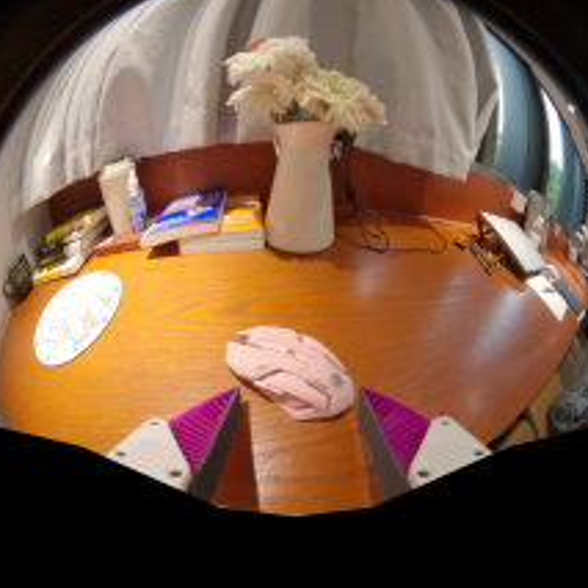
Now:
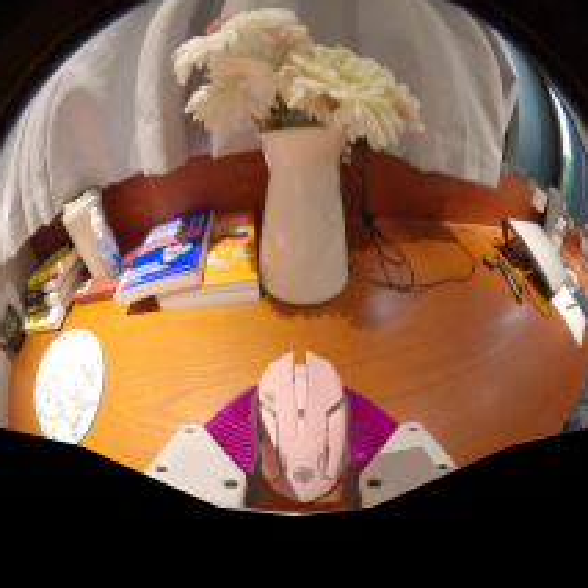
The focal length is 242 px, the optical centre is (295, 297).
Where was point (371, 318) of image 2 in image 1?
[352, 266]
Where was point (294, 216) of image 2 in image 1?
[295, 182]
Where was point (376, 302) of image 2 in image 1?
[356, 257]
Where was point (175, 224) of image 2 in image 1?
[194, 197]
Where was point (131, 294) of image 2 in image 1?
[157, 237]
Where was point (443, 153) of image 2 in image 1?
[413, 149]
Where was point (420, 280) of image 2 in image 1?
[394, 245]
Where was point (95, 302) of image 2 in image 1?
[115, 252]
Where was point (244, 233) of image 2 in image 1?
[252, 205]
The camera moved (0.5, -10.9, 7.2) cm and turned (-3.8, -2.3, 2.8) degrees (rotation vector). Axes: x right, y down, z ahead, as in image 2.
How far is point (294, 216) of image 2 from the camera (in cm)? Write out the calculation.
Match in image 1: (295, 182)
Lens distortion: too large to triangulate
Estimated depth ≈ 25.7 cm
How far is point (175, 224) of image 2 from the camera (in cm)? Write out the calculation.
Match in image 1: (194, 197)
Lens distortion: too large to triangulate
Estimated depth ≈ 39.4 cm
